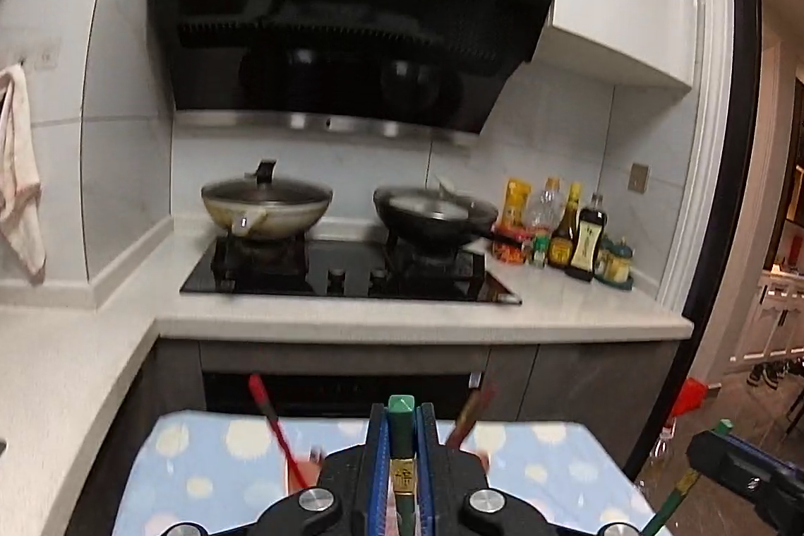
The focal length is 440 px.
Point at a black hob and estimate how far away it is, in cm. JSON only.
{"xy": [402, 275], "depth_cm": 104.8}
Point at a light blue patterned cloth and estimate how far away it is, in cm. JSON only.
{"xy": [210, 469], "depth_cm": 47.6}
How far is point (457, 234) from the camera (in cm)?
101.0
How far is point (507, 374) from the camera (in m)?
0.946
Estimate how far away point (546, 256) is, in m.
1.323
